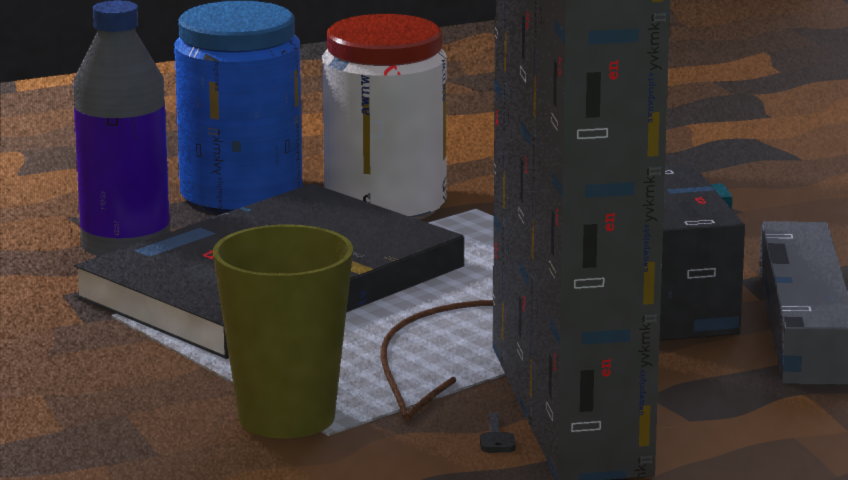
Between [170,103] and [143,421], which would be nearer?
[143,421]

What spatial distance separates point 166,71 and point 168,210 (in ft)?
1.303

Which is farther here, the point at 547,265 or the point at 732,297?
the point at 732,297

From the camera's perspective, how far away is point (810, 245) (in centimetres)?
177.1

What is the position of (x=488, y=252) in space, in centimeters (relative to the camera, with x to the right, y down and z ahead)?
(4.4, 0.9, 186.0)

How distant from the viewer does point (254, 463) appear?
1.556 metres

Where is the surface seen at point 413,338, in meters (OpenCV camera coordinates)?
(-0.007, 0.063, 1.721)

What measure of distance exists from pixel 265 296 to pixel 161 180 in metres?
0.334

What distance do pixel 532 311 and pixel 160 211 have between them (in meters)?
0.385

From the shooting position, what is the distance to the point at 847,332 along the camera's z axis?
164.3cm

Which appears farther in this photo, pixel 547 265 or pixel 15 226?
pixel 15 226

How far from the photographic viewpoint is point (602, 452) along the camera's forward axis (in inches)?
59.98

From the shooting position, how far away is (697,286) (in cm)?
170.8

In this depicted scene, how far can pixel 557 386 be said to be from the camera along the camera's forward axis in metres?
1.508

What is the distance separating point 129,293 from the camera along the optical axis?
174.7 cm

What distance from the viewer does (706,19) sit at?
2388 millimetres

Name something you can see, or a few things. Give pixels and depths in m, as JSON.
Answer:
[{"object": "jar", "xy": [386, 112], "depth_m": 1.879}, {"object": "bottle", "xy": [120, 136], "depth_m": 1.823}]

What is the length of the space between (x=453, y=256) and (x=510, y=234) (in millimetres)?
207
